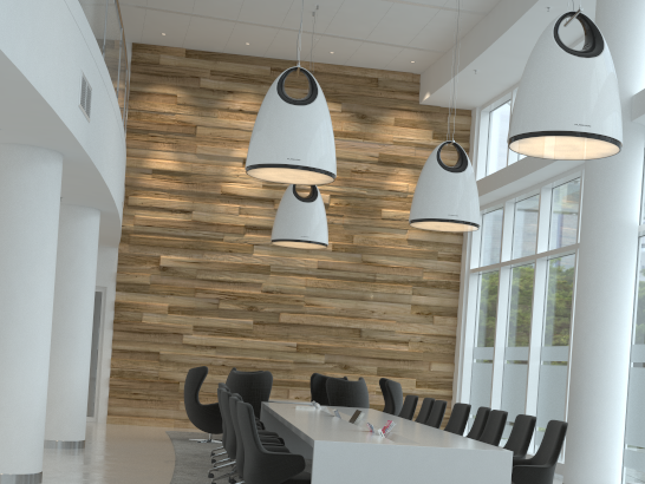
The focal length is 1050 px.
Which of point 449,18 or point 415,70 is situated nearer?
point 449,18

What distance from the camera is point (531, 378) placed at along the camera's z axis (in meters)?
15.6

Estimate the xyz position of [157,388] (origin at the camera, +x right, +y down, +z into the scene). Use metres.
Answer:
(-2.91, 2.60, 18.52)

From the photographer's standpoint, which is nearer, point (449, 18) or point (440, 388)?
point (449, 18)

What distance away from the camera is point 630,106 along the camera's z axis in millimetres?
11994

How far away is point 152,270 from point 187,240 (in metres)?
0.81

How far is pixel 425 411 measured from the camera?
12.8m

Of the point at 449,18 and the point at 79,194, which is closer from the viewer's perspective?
the point at 79,194

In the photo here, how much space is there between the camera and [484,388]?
18.0 metres

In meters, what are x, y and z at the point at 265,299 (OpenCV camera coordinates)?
(-1.02, 1.03, 18.84)

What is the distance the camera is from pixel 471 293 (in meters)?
18.9

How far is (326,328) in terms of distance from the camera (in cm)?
1892

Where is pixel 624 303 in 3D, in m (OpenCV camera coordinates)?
(3.44, 0.70, 11.77)

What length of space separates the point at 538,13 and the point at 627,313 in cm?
459

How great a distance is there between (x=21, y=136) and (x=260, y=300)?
966 cm

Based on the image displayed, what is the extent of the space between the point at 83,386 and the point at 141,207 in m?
5.88

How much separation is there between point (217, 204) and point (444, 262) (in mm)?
4214

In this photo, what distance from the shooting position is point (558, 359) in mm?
14966

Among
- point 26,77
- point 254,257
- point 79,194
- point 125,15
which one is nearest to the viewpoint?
point 26,77

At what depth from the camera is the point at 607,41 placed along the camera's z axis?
1217 cm

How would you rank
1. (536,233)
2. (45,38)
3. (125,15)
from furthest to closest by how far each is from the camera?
(125,15) > (536,233) > (45,38)

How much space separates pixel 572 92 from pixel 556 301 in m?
7.91

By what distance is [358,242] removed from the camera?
19.1 meters
